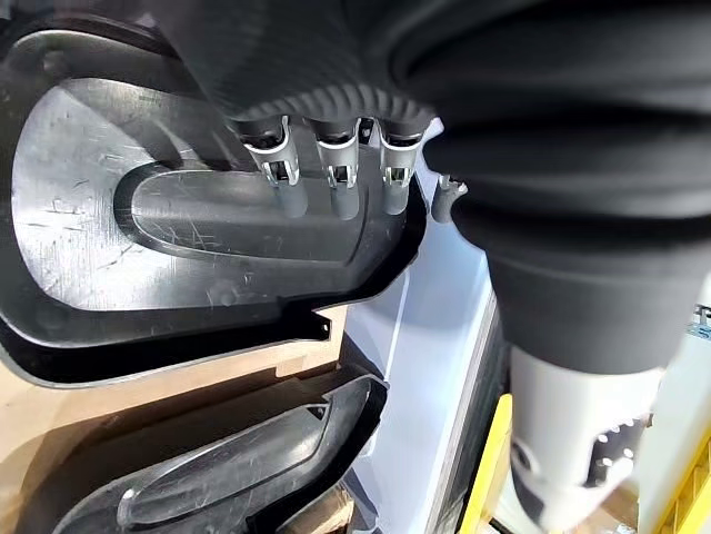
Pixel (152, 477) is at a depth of 9.9 in.
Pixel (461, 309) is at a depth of 15.2 in.
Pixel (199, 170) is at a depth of 8.3 in.
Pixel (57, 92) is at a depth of 5.9 in.
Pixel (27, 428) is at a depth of 7.6 in.
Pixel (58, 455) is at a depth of 8.2 in.
